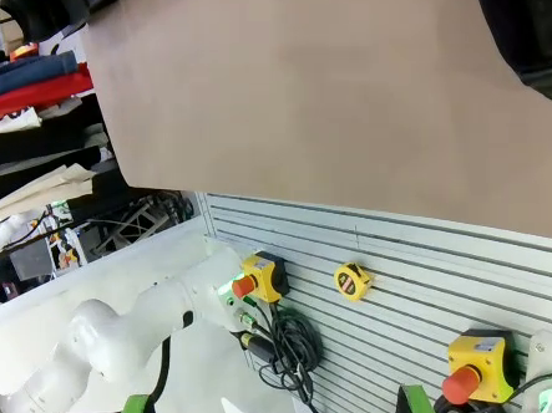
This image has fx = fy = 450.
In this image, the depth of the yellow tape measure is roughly 712 mm.
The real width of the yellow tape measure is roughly 57 mm.
